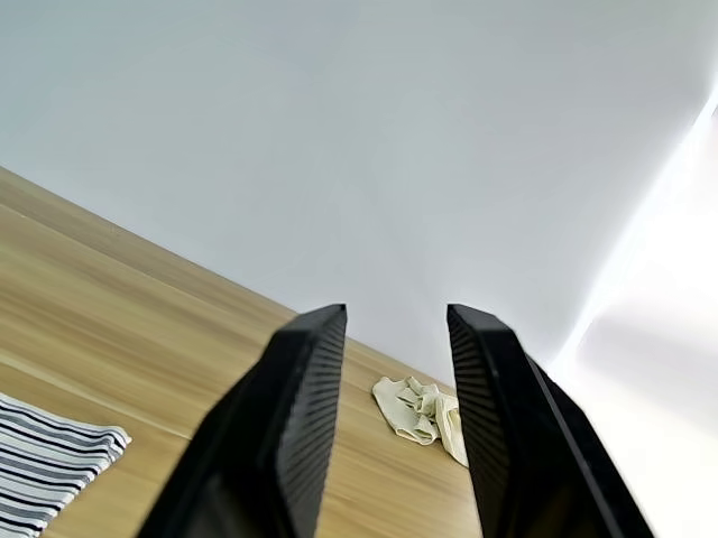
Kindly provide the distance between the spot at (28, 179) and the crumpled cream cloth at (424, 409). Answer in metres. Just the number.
0.818

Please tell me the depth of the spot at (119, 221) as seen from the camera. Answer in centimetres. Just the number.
64.3

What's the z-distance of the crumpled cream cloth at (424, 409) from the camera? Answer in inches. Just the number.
23.5

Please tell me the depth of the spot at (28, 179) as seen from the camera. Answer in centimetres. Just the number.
60.4

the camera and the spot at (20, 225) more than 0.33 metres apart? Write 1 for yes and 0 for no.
1

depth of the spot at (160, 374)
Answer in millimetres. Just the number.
378

